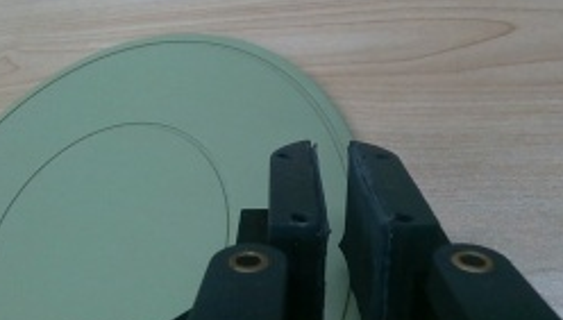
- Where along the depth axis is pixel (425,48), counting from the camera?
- Around 15.1 centimeters.
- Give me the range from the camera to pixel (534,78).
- Around 13.6 centimeters.
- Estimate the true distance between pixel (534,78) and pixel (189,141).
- Around 10.3 centimeters.
